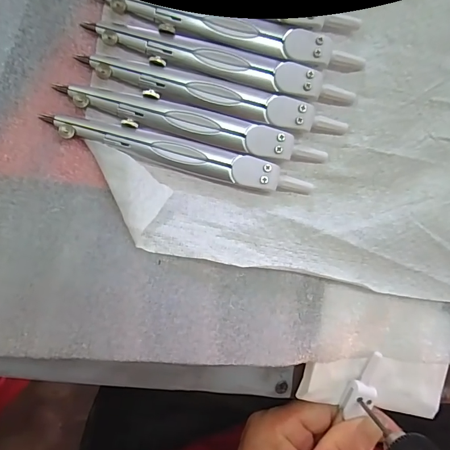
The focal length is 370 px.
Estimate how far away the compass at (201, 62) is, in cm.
17.7
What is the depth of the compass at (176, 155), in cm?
17.8
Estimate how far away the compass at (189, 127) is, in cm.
17.8
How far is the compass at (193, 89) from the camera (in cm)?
17.8
